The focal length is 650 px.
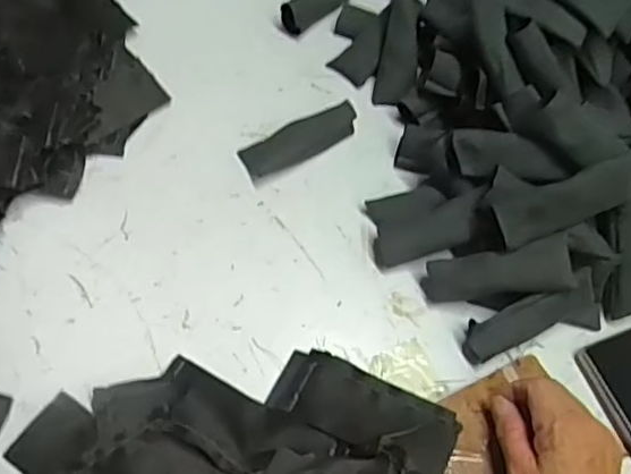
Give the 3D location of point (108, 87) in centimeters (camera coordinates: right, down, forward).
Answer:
(-18.5, -13.3, 58.7)

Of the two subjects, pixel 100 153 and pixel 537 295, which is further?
pixel 100 153

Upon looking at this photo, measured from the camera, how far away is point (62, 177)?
0.541 m

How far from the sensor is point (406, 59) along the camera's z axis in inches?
23.87

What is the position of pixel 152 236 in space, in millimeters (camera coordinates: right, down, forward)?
(-133, 0, 535)

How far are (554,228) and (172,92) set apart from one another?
35.9cm

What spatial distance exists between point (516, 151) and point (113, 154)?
33.6 centimetres

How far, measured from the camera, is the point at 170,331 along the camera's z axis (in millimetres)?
494

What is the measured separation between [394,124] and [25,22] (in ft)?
1.108

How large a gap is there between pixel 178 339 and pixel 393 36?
342 mm

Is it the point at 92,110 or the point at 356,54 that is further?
the point at 356,54

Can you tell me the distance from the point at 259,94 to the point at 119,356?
27.5 centimetres

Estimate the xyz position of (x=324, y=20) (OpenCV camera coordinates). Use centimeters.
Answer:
(0.9, -21.9, 66.2)

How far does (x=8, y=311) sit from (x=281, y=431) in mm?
227

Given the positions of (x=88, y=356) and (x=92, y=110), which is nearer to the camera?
(x=88, y=356)

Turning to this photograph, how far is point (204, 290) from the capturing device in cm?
51.2

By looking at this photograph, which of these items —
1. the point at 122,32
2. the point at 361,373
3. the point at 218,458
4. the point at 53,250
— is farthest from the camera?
the point at 122,32

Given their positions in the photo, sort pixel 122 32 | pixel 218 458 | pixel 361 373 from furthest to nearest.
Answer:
pixel 122 32 → pixel 361 373 → pixel 218 458

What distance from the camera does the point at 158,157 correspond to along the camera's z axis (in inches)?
22.58

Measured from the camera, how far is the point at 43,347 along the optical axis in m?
0.484

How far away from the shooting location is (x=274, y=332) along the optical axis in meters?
0.497

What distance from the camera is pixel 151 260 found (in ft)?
1.714

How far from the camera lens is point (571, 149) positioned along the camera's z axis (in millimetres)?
467
